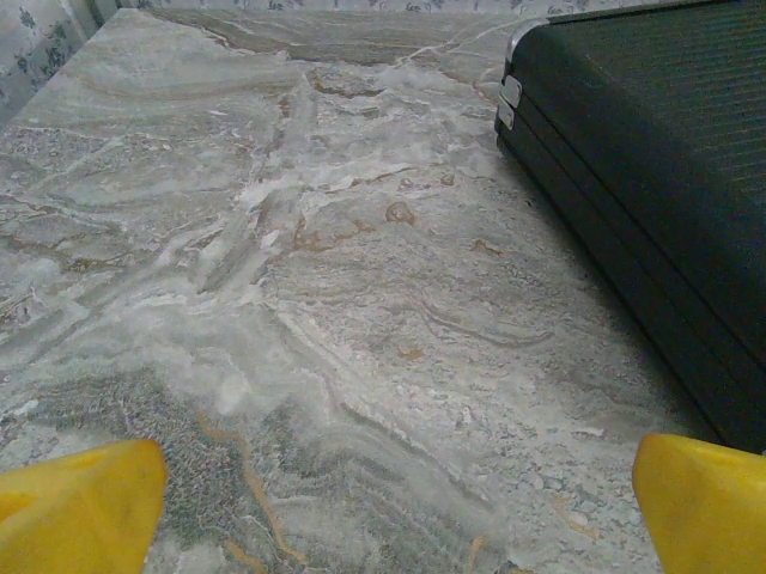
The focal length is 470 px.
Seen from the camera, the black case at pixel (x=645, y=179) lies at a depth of 147 millimeters.
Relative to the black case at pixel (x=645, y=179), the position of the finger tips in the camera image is lower.
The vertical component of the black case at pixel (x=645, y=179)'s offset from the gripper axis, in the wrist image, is 39 millimeters up.
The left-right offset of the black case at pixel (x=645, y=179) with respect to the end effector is 79 millimeters right.
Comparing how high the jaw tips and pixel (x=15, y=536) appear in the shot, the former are higher.
